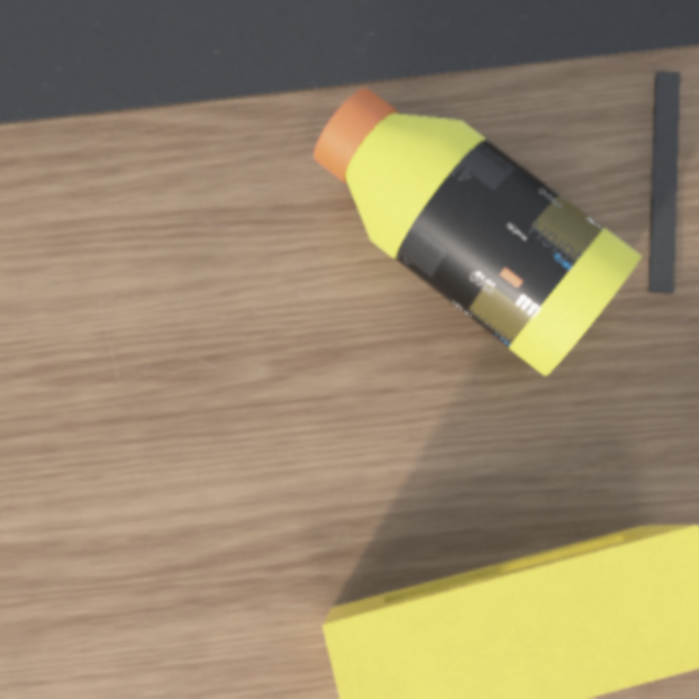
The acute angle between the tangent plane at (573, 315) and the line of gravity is 65 deg.
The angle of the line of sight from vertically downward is 10 deg.
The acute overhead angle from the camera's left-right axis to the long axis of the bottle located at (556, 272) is 39 deg.
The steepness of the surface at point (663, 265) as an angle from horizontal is 0 deg.
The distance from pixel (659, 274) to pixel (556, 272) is 6.7 cm.
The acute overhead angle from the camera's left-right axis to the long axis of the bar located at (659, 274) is 85 deg.
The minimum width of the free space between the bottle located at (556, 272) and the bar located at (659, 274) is 1.5 cm.
